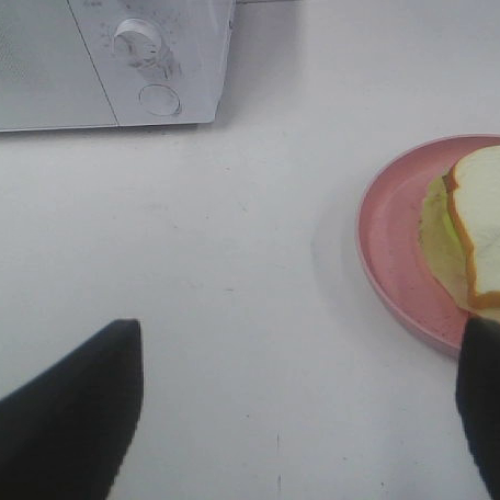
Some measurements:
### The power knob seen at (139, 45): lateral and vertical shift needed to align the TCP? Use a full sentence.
The in-plane displacement between the gripper axis and the power knob seen at (139, 45) amounts to 4.8 in left and 1.7 in up.

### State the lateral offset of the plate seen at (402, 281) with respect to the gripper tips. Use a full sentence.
To line the gripper up with the plate seen at (402, 281), it needs to move 3.2 in right.

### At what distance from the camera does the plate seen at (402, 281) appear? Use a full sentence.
The depth at the plate seen at (402, 281) is 16.1 in.

